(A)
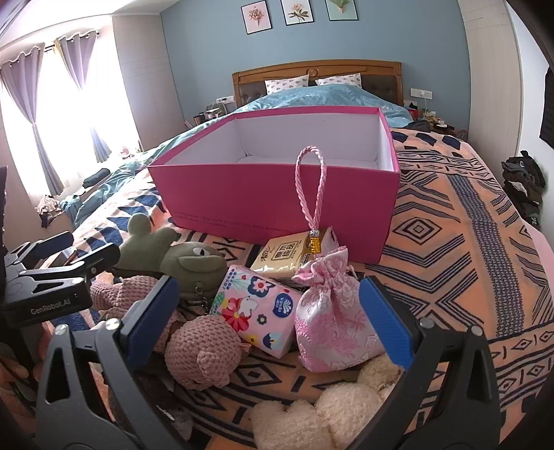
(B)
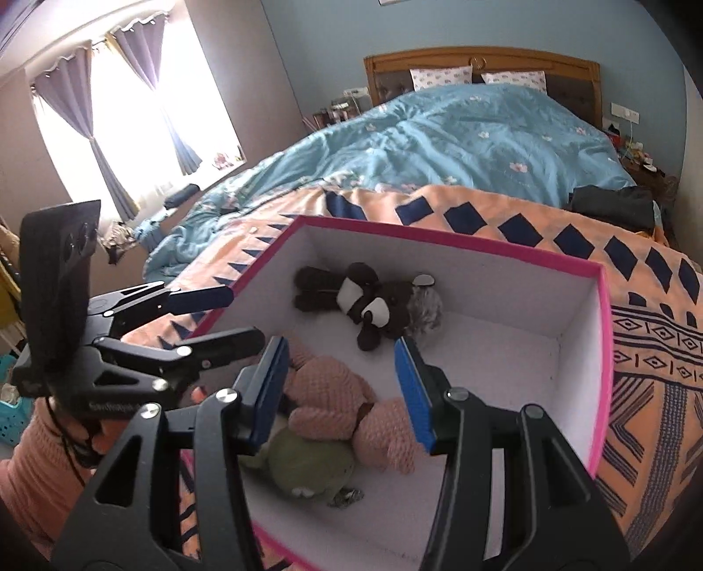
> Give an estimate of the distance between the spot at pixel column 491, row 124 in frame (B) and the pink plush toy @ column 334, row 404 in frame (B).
1264 mm.
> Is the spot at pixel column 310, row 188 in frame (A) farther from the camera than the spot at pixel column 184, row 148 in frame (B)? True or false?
False.
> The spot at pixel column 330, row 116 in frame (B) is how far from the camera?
2142 mm.
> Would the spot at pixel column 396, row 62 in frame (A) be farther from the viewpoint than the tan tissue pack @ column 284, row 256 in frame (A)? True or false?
True.
